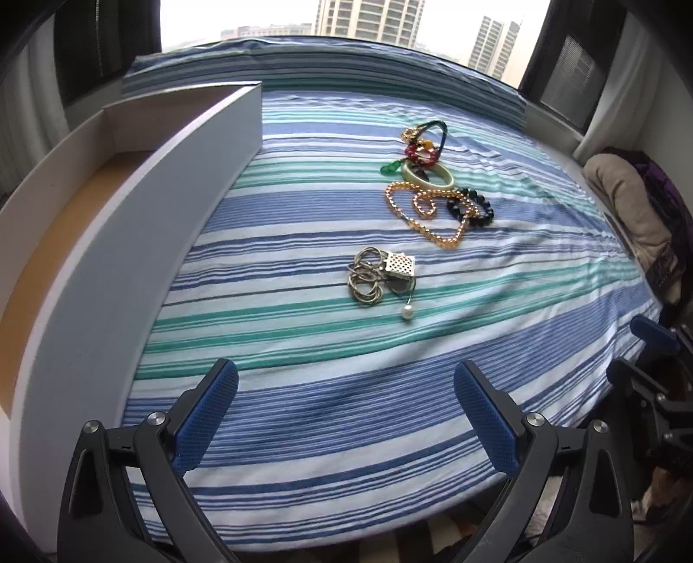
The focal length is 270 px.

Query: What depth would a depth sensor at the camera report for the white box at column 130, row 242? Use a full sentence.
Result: Measured from the camera, the white box at column 130, row 242 is 13.5 centimetres away.
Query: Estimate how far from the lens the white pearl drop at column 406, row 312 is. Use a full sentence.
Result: The camera is separated from the white pearl drop at column 406, row 312 by 21.0 centimetres.
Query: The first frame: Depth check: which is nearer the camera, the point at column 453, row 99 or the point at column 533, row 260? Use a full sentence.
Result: Out of the point at column 453, row 99 and the point at column 533, row 260, closest to the camera is the point at column 533, row 260.
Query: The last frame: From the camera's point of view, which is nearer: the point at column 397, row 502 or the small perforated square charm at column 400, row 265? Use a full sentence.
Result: For the point at column 397, row 502 versus the small perforated square charm at column 400, row 265, closer to the camera is the point at column 397, row 502.
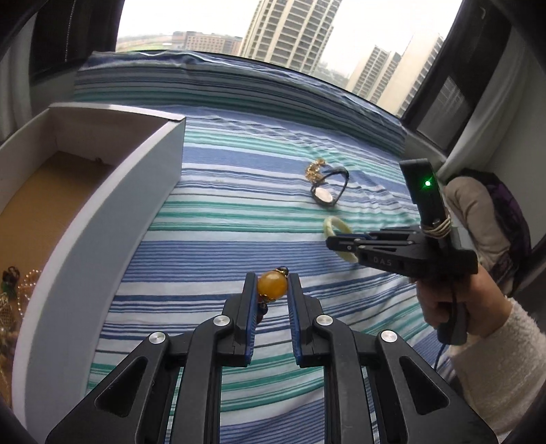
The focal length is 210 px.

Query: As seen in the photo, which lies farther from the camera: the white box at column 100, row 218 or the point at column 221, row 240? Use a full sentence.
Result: Given the white box at column 100, row 218 and the point at column 221, row 240, the farther one from the lens is the point at column 221, row 240.
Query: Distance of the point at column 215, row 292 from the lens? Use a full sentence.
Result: The point at column 215, row 292 sits 21.0 centimetres from the camera.
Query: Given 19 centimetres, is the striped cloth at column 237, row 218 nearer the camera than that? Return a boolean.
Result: False
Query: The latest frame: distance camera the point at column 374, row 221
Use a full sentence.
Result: In camera coordinates, the point at column 374, row 221 has a depth of 39.1 centimetres.
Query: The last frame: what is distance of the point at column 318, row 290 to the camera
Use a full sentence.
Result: By my estimate, the point at column 318, row 290 is 25.1 centimetres from the camera.
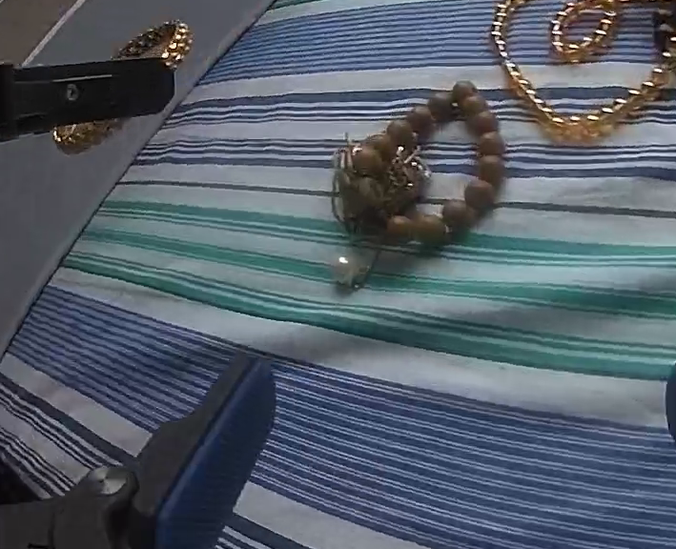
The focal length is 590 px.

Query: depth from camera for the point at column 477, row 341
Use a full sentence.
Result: Along the camera's viewing axis, the point at column 477, row 341 is 19.9 centimetres out.
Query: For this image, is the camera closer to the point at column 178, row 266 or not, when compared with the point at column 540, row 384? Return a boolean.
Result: False
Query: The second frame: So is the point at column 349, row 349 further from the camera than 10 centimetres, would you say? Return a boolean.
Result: False
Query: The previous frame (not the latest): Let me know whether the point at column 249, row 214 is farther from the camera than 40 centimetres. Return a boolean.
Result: False
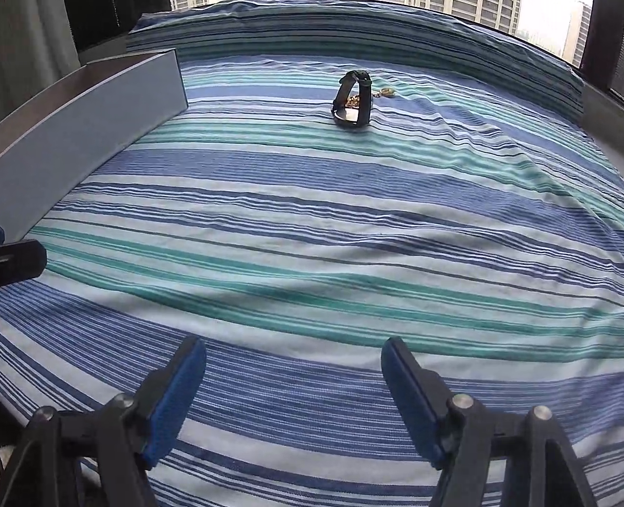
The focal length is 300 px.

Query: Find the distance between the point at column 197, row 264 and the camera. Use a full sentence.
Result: The point at column 197, row 264 is at a depth of 21.1 centimetres.
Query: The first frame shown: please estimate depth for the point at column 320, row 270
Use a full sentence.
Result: The range from the camera to the point at column 320, row 270 is 23.0 centimetres.
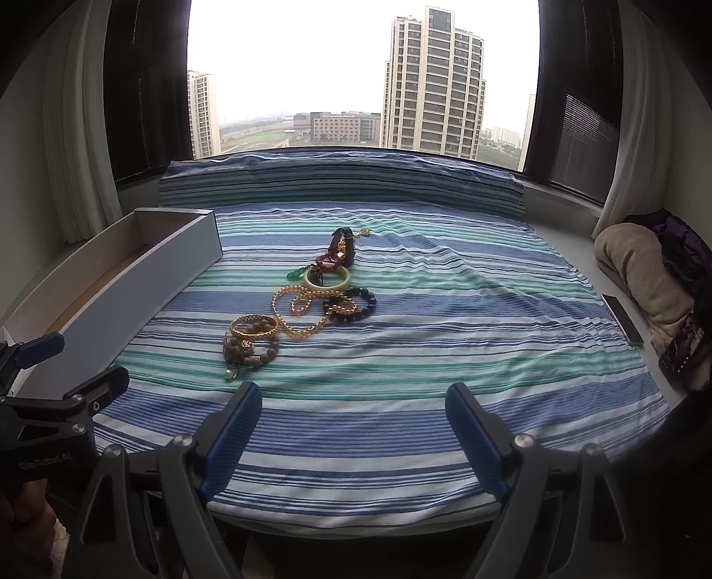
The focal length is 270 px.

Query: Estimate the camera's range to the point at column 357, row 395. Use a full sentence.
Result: In camera coordinates, the point at column 357, row 395 has a depth of 29.6 centimetres.
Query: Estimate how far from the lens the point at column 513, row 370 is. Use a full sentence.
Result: Measured from the camera, the point at column 513, row 370 is 31.7 centimetres away.
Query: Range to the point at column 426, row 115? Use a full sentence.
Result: The z-distance from the camera to the point at column 426, row 115 is 74.0 centimetres.
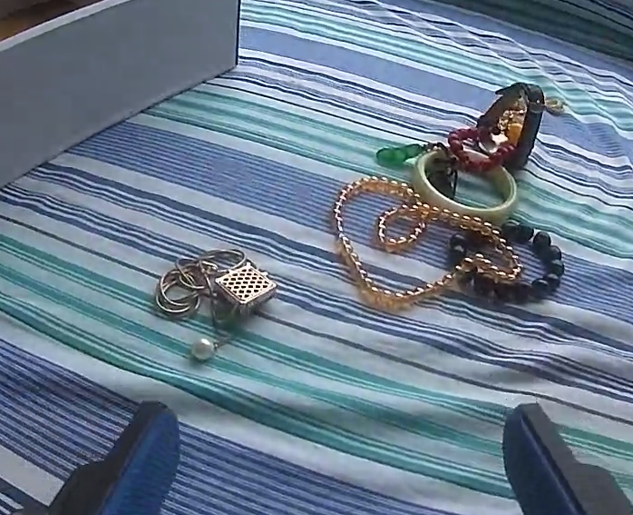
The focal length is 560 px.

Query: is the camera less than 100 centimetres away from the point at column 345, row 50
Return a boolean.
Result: True
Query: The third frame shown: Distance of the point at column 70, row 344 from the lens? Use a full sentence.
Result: The distance from the camera to the point at column 70, row 344 is 31.6 centimetres.
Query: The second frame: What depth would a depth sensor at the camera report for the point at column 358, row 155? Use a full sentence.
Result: From where the picture was taken, the point at column 358, row 155 is about 58.6 centimetres away.
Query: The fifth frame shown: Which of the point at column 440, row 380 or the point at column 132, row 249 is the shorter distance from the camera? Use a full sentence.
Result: From the camera's viewpoint, the closer of the point at column 440, row 380 and the point at column 132, row 249 is the point at column 440, row 380.
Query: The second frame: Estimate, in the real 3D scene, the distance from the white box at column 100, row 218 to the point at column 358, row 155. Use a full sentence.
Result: The Euclidean distance from the white box at column 100, row 218 to the point at column 358, row 155 measures 63.8 centimetres.
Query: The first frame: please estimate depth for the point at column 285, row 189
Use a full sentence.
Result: The point at column 285, row 189 sits 28.6 centimetres from the camera.
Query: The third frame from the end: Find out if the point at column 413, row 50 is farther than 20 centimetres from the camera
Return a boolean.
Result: True
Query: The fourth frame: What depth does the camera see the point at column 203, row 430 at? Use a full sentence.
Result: The camera is separated from the point at column 203, row 430 by 13.8 centimetres.
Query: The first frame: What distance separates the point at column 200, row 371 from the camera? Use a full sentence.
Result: The camera's distance to the point at column 200, row 371 comes out to 16.6 centimetres.
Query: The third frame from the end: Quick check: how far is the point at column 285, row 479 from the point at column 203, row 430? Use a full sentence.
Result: The distance from the point at column 285, row 479 to the point at column 203, row 430 is 5.3 centimetres.
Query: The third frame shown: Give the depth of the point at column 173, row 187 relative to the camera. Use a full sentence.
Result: The distance from the camera to the point at column 173, row 187 is 33.0 centimetres.
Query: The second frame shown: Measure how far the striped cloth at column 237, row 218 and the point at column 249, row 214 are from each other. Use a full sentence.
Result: Measured in 3D, the distance from the striped cloth at column 237, row 218 to the point at column 249, row 214 is 1.8 centimetres.
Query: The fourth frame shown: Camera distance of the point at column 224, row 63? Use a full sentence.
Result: The point at column 224, row 63 appears at a camera distance of 54.4 centimetres.
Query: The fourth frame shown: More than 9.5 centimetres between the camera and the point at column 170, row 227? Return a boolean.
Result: True
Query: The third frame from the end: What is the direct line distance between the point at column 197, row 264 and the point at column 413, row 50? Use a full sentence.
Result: A straight line from the point at column 197, row 264 to the point at column 413, row 50 would be 63.1 centimetres long.
